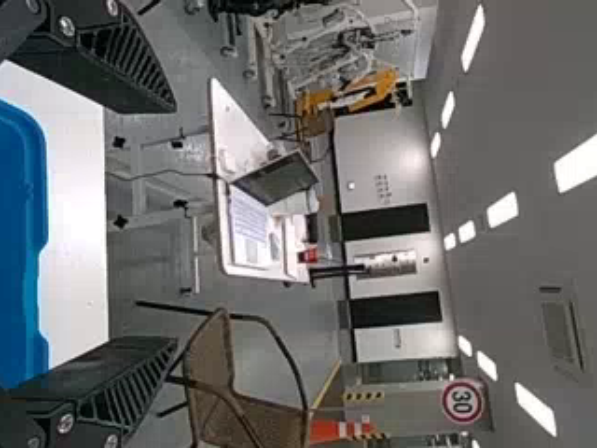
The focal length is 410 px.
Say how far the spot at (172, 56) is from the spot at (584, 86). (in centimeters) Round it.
287 cm.
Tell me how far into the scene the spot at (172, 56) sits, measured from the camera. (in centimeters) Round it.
252 cm.
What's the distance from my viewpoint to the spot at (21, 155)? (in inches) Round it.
15 in.
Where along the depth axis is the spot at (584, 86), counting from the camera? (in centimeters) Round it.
280 cm.
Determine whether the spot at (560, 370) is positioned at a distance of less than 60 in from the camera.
Nope.
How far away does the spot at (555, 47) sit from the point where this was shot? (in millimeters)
3170 mm.
